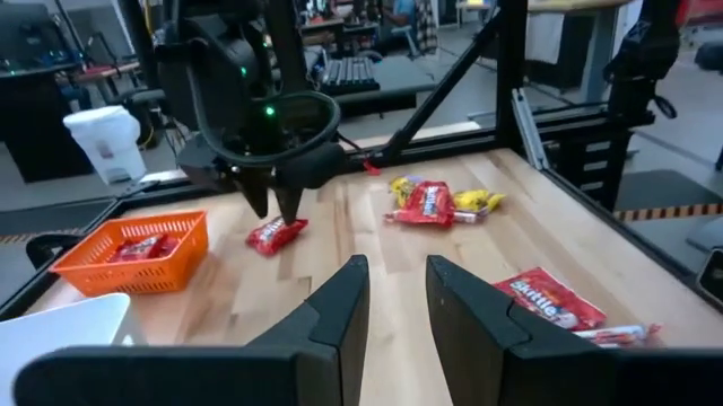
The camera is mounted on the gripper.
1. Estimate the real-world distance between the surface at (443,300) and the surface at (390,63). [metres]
1.330 meters
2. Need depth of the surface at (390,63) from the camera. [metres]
1.304 meters
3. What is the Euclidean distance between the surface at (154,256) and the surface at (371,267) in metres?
0.270 meters
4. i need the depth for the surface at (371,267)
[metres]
0.433 meters
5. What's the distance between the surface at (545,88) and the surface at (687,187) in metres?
2.118 meters
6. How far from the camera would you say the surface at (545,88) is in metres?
3.814 meters
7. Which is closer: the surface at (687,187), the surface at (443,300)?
the surface at (443,300)
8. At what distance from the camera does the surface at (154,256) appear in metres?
0.451 meters
